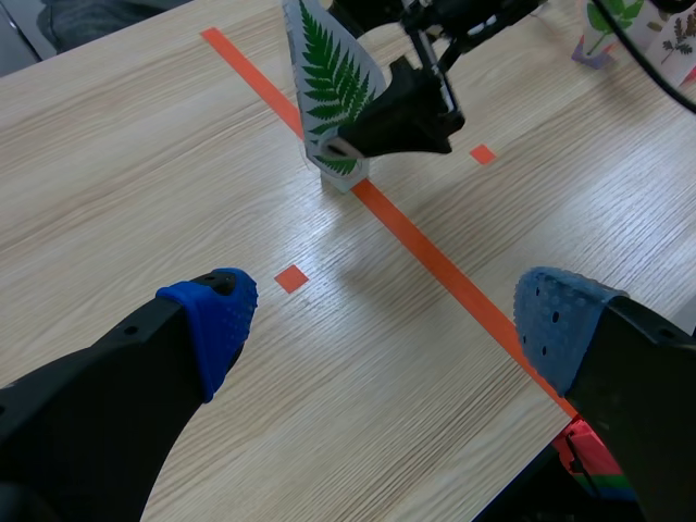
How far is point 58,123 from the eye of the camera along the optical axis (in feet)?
1.38

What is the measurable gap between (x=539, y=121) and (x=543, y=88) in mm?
51

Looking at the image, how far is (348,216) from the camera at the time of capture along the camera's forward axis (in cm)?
37.1

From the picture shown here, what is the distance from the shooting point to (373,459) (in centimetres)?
28.0

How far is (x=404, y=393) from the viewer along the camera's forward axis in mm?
301

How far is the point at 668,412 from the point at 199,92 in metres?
0.47

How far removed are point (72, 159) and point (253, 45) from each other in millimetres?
229

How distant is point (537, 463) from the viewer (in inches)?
11.21

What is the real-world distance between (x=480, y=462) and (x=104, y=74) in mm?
517

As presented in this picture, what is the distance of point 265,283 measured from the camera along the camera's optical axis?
34.0cm

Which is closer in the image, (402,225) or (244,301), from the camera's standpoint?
(244,301)

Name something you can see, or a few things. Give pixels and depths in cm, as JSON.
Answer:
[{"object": "fern card", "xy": [327, 77], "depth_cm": 29.6}]

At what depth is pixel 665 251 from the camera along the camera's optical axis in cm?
35.6

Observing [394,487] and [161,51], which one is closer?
[394,487]

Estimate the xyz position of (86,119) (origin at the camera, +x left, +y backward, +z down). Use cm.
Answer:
(26.7, -42.4, -15.2)

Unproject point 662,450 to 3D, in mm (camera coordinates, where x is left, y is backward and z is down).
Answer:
(-57, -77, 33)

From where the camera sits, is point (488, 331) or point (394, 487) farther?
point (488, 331)

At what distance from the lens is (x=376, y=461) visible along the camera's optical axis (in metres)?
0.28
